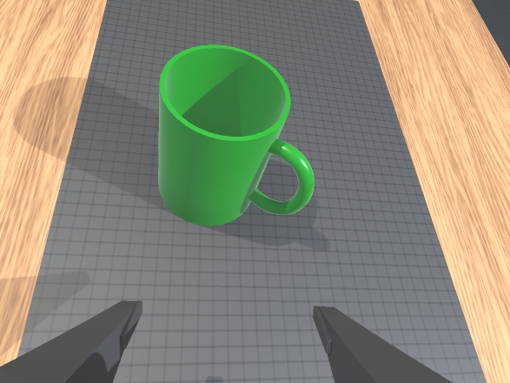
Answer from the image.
**Question:** Tell me: the mug seen at (216,163) or pixel (127,157), which is nearer the camera? Use a full sentence.
**Answer:** Between the mug seen at (216,163) and pixel (127,157), the one that comes first in depth is the mug seen at (216,163).

**Question:** What's the depth of pixel (27,330) in this frame? Report lengths in inches. Use a full sentence.
**Answer:** The camera's distance to pixel (27,330) comes out to 8.7 in.

**Question:** Find the depth of pixel (227,302). Report lengths in inches. Use a full sentence.
**Answer:** Measured from the camera, pixel (227,302) is 10.1 in away.

**Question:** which one is more distant pixel (89,215) or pixel (326,165)
Use a full sentence.
**Answer:** Out of pixel (89,215) and pixel (326,165), the one further from the camera is pixel (326,165).

**Question:** Say the depth of pixel (1,172). Report lengths in inches. Use a full sentence.
**Answer:** Pixel (1,172) sits 10.6 in from the camera.

**Question:** Distance between pixel (227,302) and the mug seen at (216,163) please
Report lengths in inches. Use a full sentence.
**Answer:** The distance separating pixel (227,302) and the mug seen at (216,163) is roughly 4.0 in.

